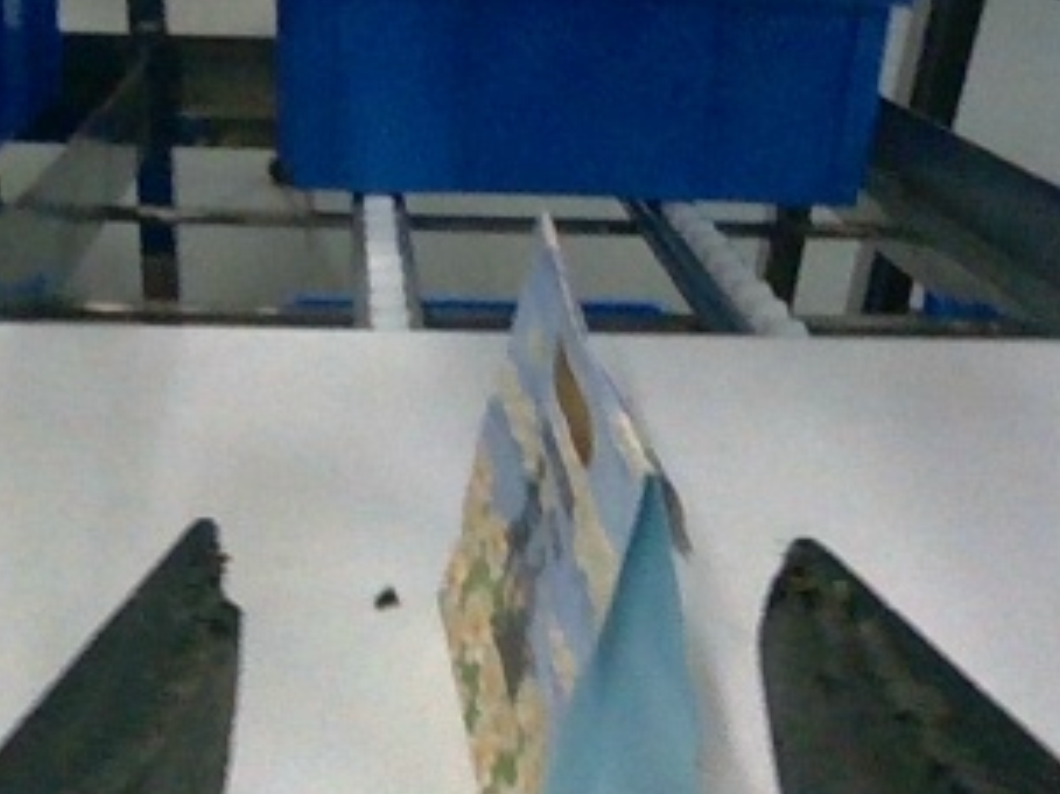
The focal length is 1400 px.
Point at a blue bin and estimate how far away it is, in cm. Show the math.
Pixel: (446, 61)
Opposite edges: (278, 60), (876, 79)
Size in pixels = sqrt((876 - 278)^2 + (79 - 60)^2) = 598 px
Real size ≈ 44.0 cm
Depth = focal length * real size / size in pixels = 1400 * 44.0 / 598 = 103.0 cm
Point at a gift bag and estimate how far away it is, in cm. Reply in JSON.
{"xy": [564, 610], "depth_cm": 36.8}
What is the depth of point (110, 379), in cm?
59.9
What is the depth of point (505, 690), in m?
0.41
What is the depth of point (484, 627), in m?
0.44
